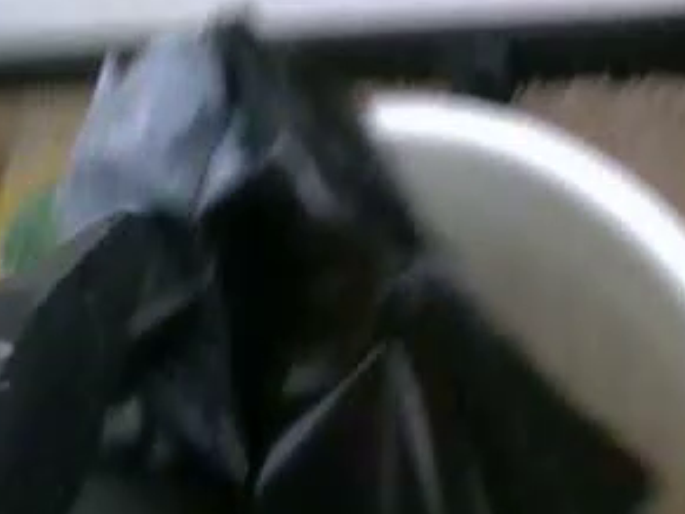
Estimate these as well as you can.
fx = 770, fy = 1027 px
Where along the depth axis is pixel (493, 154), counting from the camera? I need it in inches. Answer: I'd say 10.1 inches.
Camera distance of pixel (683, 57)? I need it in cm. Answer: The camera is 53.5 centimetres from pixel (683, 57).
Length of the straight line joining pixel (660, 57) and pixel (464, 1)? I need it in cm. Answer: About 14.3 centimetres apart.
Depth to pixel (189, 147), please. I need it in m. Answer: I'd say 0.228 metres.
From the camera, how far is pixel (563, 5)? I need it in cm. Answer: 53.8 centimetres or so.
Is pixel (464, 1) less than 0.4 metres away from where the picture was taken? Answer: nope
